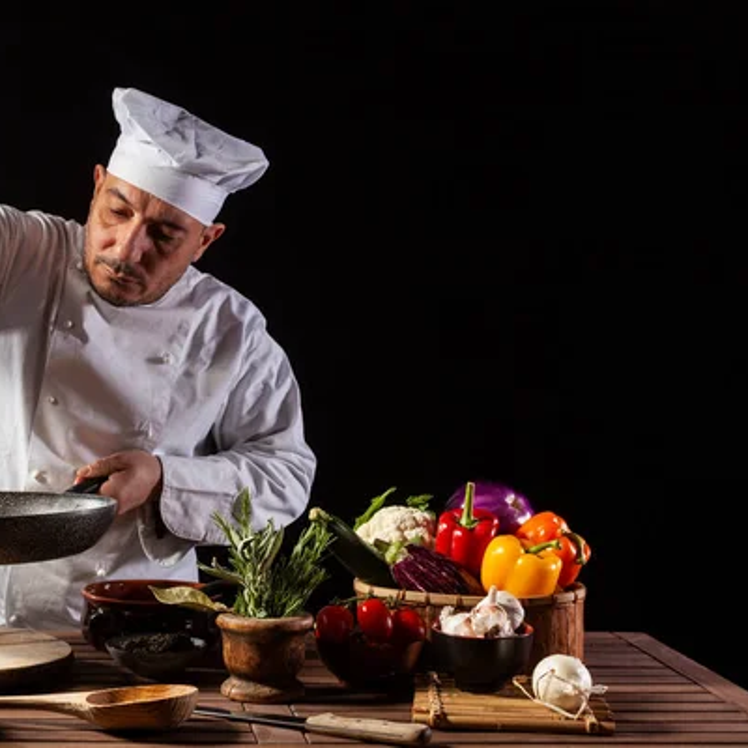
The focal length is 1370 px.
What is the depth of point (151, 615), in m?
2.328
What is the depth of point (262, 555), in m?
2.230
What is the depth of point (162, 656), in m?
2.223
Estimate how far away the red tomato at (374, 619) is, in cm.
221.9
